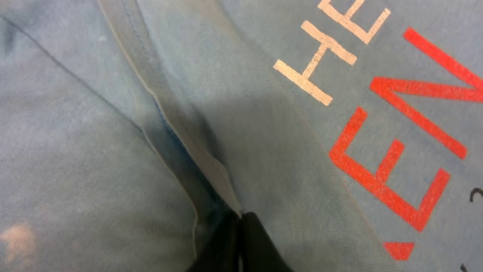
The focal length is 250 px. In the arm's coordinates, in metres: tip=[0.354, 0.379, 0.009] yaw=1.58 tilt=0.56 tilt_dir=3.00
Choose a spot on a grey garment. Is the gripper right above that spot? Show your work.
Grey garment: at (99, 170)
Going straight down, the gripper lands at: (236, 218)
Gap right in the picture ≈ -0.060 m
Gap up in the picture ≈ 0.021 m
Picture right, in the arm's axes = (cos(yaw), sin(yaw)) = (cos(1.58), sin(1.58)) = (-0.009, 1.000)
Picture up, in the arm's axes = (-sin(yaw), cos(yaw)) = (-1.000, -0.009)
Move = gap right × picture right + gap up × picture up = -0.060 × (-0.009, 1.000) + 0.021 × (-1.000, -0.009) = (-0.020, -0.060) m
New position = tip + move = (0.354, 0.379) + (-0.020, -0.060) = (0.334, 0.319) m
Length of the move = √((-0.020)² + (-0.060)²) = 0.063 m
Lined up (within 0.02 m)? 0.063 ≥ 0.02, so no
